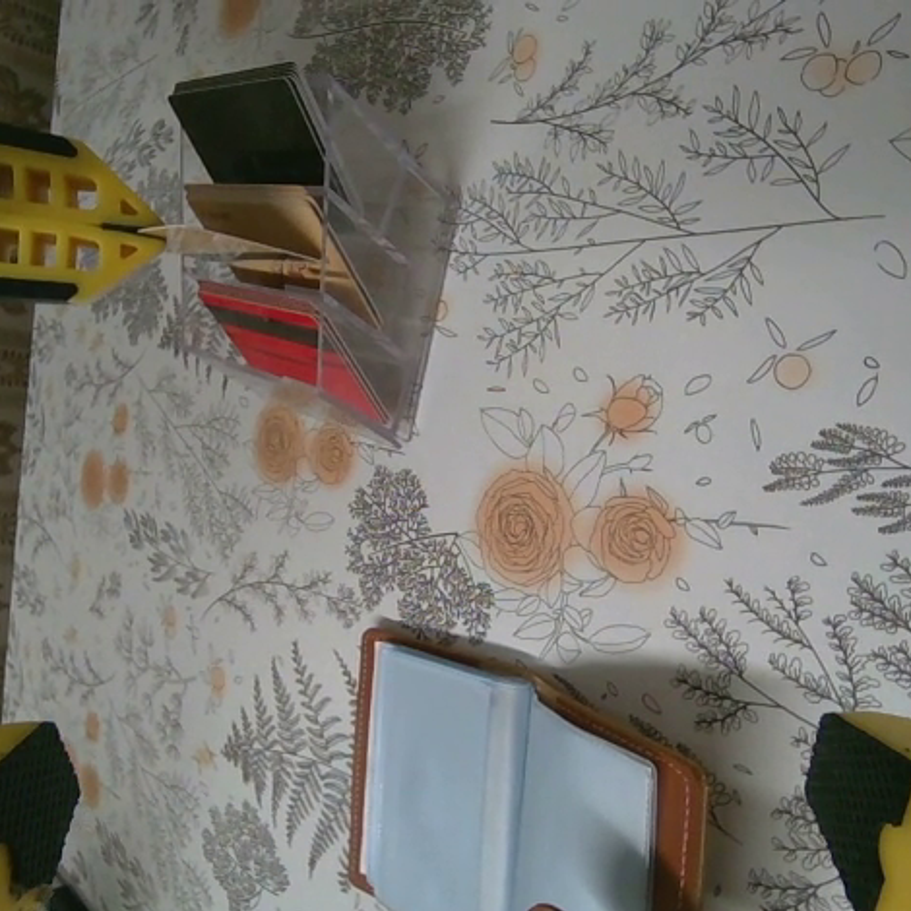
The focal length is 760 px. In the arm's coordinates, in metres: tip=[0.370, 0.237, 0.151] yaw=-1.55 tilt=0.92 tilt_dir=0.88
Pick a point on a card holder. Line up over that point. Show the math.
Card holder: pixel (516, 795)
Spot straight below the gripper: (818, 643)
Gap right in the image ≈ -0.090 m
Gap up in the image ≈ -0.053 m
Image right, in the arm's axes = (cos(yaw), sin(yaw)) = (cos(-1.55), sin(-1.55)) = (0.021, -1.000)
Image up, in the arm's axes = (-sin(yaw), cos(yaw)) = (1.000, 0.021)
Move = gap right · image right + gap up · image up = -0.090 · (0.021, -1.000) + (-0.053) · (1.000, 0.021) = (-0.055, 0.089) m
New position = tip + move = (0.370, 0.237) + (-0.055, 0.089) = (0.315, 0.326) m
Distance to move = √((-0.055)² + 0.089²) = 0.105 m
Already lined up (within 0.02 m)? 0.105 ≥ 0.02, so no
